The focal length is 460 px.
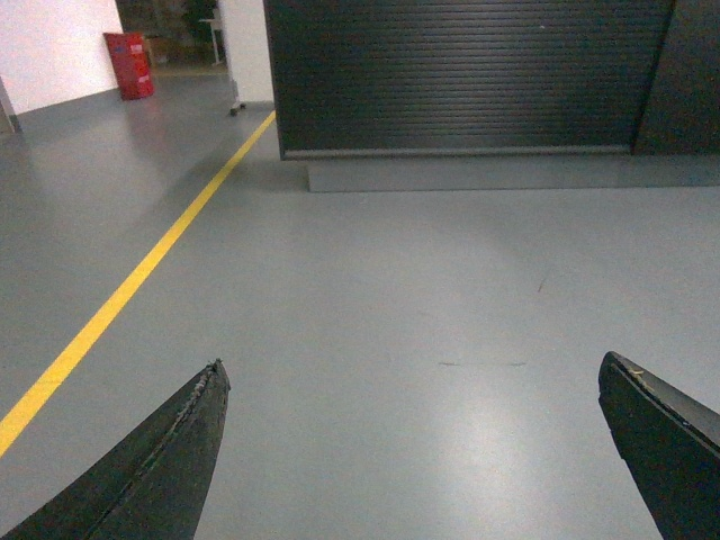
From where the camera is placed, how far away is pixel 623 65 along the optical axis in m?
1.45

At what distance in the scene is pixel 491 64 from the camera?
1.46 metres

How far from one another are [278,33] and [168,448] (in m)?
1.58

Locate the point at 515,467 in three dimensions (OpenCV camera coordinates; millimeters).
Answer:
(222, 291, 688)

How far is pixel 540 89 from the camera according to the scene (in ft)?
4.89

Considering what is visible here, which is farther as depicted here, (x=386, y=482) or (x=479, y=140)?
(x=479, y=140)

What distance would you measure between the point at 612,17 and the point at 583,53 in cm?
11.8

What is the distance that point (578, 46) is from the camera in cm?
142.4

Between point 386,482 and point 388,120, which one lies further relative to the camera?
point 388,120

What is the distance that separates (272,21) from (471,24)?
0.62 metres

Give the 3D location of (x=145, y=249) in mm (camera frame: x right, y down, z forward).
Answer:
(-672, -85, 1348)

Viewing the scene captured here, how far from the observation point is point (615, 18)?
4.528 ft

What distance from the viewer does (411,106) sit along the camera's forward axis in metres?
1.52

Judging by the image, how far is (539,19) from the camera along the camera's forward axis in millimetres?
1386

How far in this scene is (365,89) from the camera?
1.50 meters

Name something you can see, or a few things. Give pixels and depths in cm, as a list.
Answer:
- checkout (461, 73): 147.4 cm

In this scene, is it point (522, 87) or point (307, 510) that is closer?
point (307, 510)
